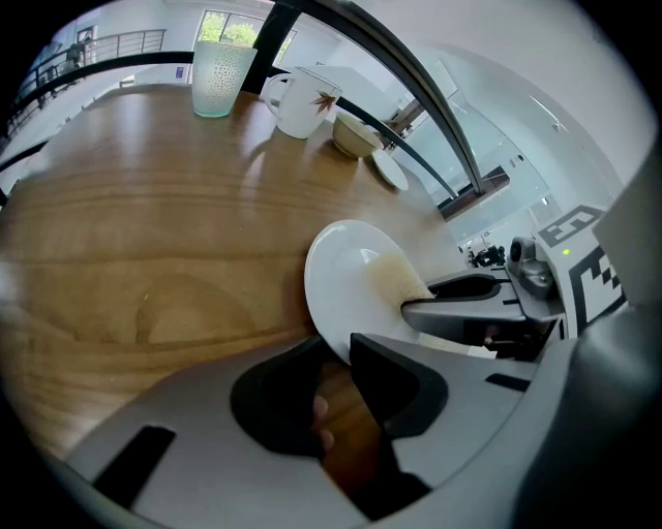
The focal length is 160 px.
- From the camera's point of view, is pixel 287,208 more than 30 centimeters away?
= No
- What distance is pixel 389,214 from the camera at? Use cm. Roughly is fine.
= 25
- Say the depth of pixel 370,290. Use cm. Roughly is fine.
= 15
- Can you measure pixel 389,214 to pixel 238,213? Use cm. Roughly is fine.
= 23
